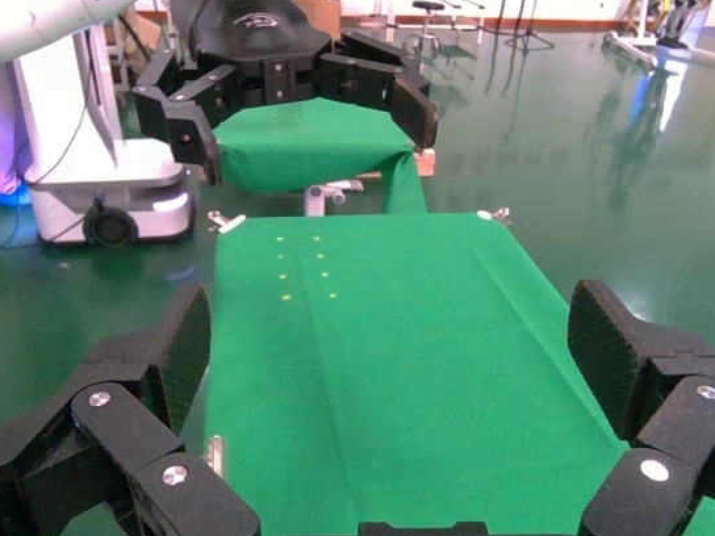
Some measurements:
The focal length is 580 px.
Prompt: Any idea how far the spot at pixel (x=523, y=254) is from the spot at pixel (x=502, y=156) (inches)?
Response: 72.8 in

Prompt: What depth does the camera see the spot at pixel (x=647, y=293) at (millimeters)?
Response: 1888 mm

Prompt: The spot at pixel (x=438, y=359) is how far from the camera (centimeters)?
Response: 83.3 cm

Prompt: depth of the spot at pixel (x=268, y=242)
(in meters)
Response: 1.108 m

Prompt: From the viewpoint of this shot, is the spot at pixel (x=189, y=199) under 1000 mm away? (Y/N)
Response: N

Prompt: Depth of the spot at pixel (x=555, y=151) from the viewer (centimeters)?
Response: 284.6 cm

